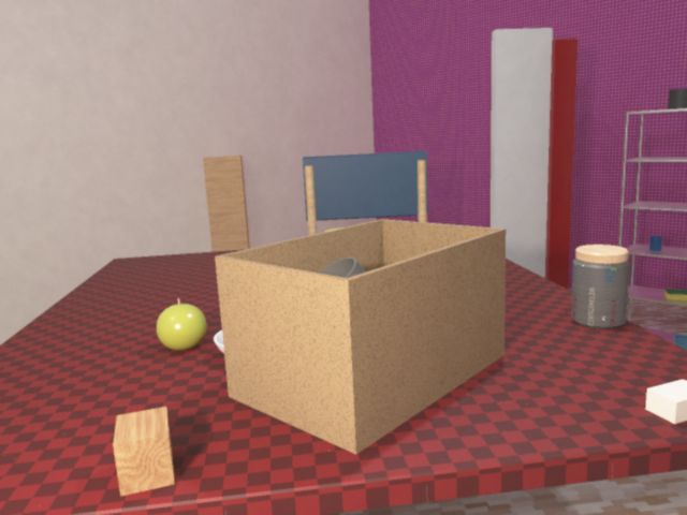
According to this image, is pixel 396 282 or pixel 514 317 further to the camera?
pixel 514 317

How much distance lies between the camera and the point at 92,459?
544 mm

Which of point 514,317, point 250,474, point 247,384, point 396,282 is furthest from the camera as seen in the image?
point 514,317

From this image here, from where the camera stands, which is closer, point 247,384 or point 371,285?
point 371,285

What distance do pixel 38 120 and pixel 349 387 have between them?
2417 mm

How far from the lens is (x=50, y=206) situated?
2.49 meters

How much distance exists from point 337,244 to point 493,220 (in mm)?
1516

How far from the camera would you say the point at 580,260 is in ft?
2.71

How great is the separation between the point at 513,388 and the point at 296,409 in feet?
0.83

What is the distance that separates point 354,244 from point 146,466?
41.1 cm

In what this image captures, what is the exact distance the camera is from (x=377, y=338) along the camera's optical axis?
53.6 cm

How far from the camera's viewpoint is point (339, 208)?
192.0 cm

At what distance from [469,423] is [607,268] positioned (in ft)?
1.19

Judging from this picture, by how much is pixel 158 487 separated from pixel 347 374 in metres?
0.19

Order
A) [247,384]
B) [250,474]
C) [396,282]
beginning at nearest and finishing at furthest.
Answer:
[250,474]
[396,282]
[247,384]

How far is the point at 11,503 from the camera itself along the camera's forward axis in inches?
18.99

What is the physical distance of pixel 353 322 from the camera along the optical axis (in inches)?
19.98

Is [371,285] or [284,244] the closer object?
[371,285]

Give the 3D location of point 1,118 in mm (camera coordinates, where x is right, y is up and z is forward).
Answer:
(-1410, 573, 2317)

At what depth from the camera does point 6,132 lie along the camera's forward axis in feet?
7.67

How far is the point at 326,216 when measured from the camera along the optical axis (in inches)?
75.77

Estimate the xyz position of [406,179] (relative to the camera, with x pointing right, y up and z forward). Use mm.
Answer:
(213, 264, 1906)

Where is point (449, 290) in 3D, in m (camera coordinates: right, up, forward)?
(0.118, -0.036, 0.624)
